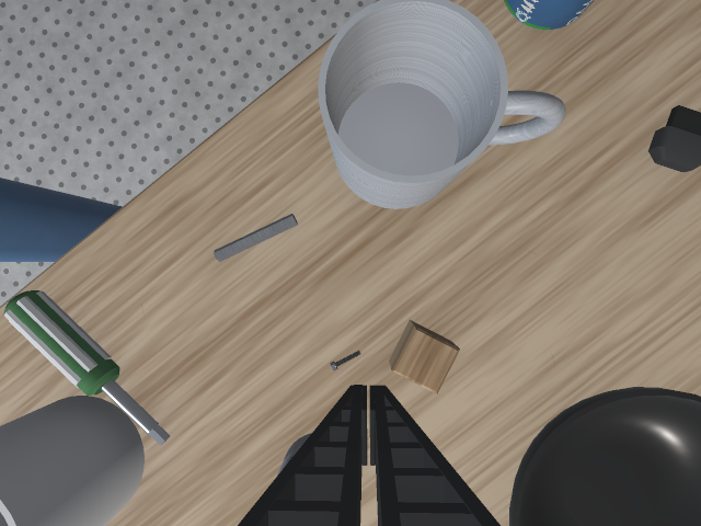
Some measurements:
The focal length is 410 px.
What's the planar correction from the current tool axis to the bowl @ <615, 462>?
A: 0.143 m to the right, 0.063 m up B: 0.143 m to the right, 0.063 m down C: 0.143 m to the left, 0.063 m up D: 0.143 m to the left, 0.063 m down
-> B
Is the screwdriver @ <75, 354> positioned less than 0.3 m from the arm's fingertips?
A: Yes B: No
-> A
from the fingertips, is the mug @ <420, 100> under 0.09 m away
A: Yes B: No
-> B
